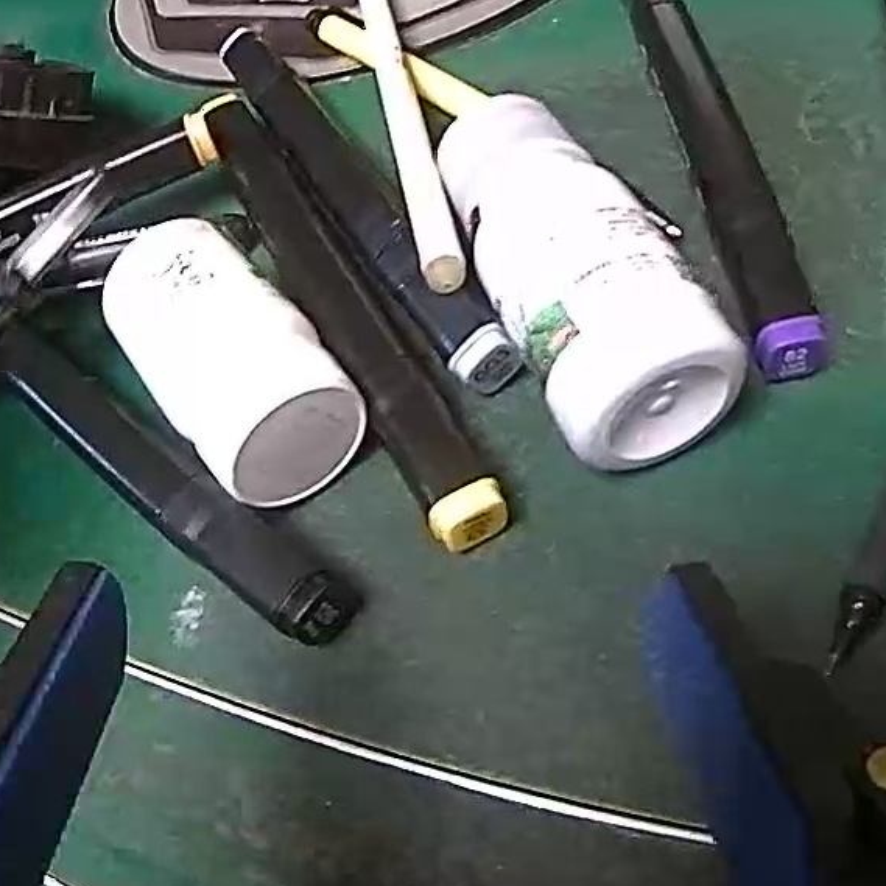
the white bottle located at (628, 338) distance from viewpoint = 157 millimeters
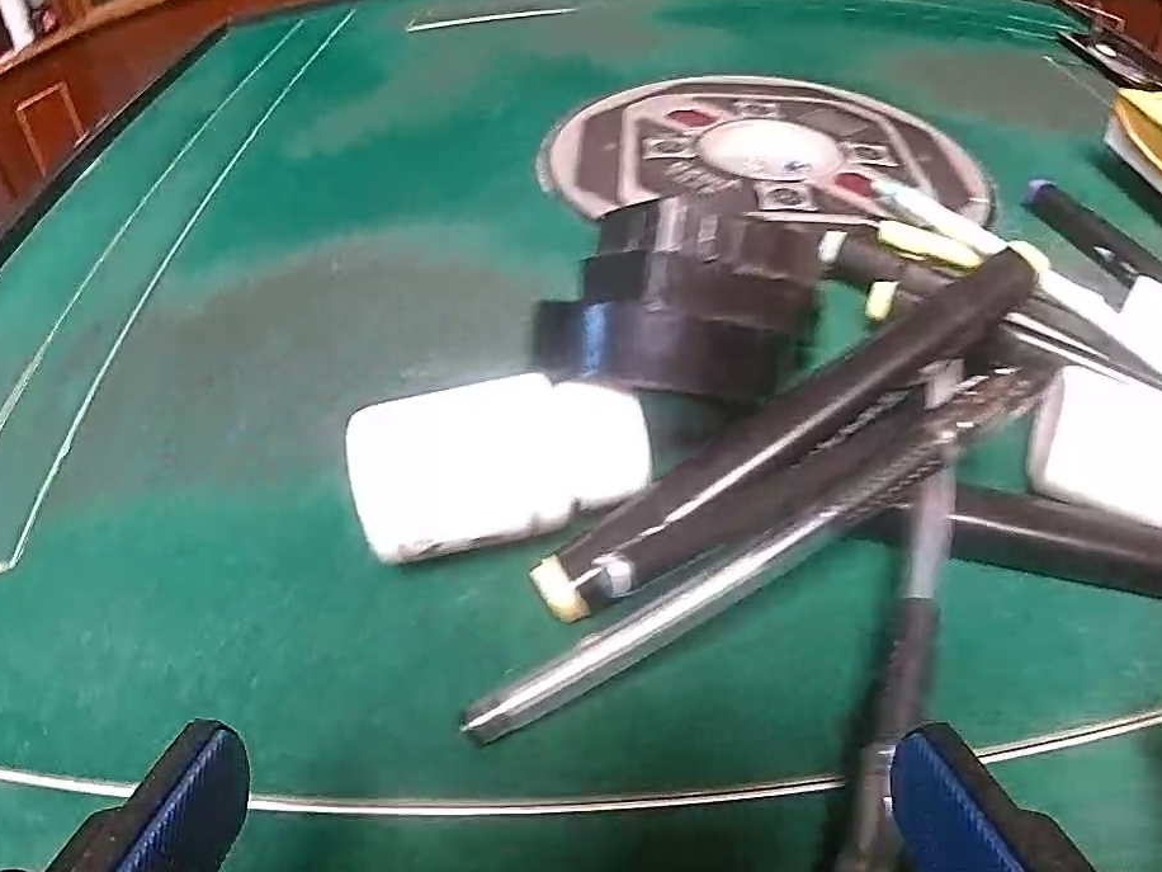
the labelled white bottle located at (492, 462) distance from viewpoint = 156 millimeters
